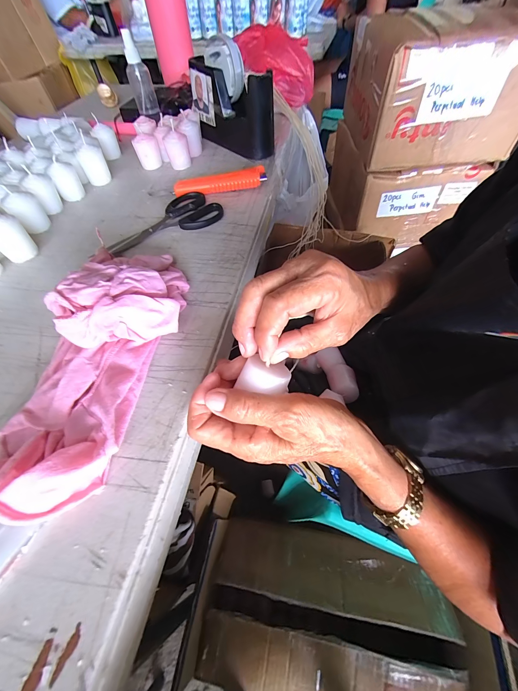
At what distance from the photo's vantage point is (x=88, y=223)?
0.369 m

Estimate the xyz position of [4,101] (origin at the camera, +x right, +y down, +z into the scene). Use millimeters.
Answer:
(-1491, -1428, 1538)

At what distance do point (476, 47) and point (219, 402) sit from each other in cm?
78.9

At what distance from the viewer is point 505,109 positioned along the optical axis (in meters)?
0.556

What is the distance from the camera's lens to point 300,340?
186 millimetres

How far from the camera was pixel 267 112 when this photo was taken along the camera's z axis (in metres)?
0.424

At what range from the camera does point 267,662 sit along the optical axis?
0.460 metres

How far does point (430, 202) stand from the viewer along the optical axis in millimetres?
725

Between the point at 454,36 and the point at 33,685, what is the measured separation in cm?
94.3

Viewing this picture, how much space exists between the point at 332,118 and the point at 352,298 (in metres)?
1.692

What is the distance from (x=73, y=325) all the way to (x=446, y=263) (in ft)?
1.094

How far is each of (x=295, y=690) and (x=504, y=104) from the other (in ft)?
3.817

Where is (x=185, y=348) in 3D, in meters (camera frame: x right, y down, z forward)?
(-0.069, 0.002, 0.247)

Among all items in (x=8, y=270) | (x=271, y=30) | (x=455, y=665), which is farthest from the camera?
(x=271, y=30)

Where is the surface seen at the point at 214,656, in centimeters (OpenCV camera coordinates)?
(-7.9, 54.5, 47.3)

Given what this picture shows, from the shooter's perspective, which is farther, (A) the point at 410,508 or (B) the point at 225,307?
(B) the point at 225,307

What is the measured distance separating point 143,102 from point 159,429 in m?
0.631

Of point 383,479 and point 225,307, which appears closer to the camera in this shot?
point 383,479

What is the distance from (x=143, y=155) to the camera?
0.441 meters

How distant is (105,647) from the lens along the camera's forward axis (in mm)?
143

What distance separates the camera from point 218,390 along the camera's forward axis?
0.591ft

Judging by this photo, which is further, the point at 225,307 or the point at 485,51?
the point at 485,51

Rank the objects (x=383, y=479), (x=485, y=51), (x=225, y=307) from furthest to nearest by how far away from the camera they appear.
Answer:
(x=485, y=51) > (x=225, y=307) > (x=383, y=479)
